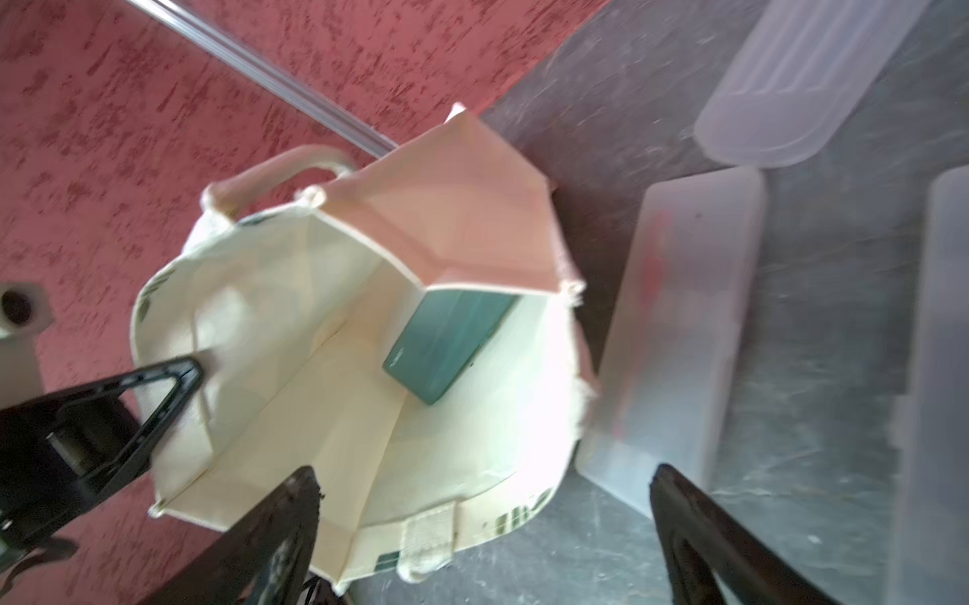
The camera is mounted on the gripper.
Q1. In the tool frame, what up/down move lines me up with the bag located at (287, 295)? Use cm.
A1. down by 2.7 cm

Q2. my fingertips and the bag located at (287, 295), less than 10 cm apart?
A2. nope

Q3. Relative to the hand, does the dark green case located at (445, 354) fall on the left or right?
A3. left

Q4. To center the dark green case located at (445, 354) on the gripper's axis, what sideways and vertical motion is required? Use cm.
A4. left by 3.6 cm / down by 11.4 cm

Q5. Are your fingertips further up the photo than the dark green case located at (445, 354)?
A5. nope

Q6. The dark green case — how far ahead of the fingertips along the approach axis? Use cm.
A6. approximately 22.2 cm

